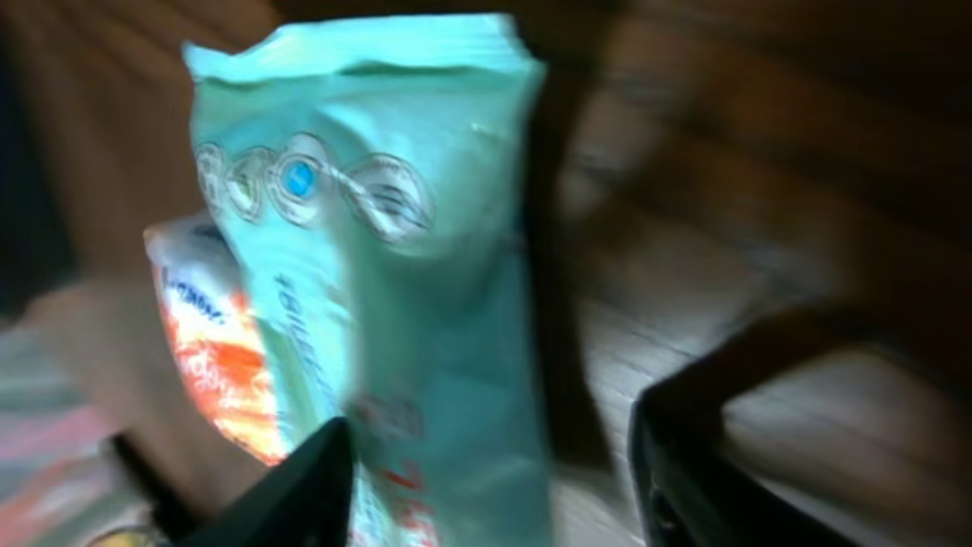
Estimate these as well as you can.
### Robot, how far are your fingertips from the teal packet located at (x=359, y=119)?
From the fingertips, the distance to the teal packet located at (x=359, y=119) comes to 6.4 centimetres.

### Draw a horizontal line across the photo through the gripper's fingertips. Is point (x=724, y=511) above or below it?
Point (x=724, y=511) appears below the gripper's fingertips in the photo.

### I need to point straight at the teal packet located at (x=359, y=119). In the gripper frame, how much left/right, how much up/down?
In the gripper's own frame, pointing the fingers straight at the teal packet located at (x=359, y=119) calls for a shift of 1.9 centimetres left and 6.1 centimetres up.

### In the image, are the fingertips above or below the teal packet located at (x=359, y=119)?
In the image, the fingertips are below the teal packet located at (x=359, y=119).

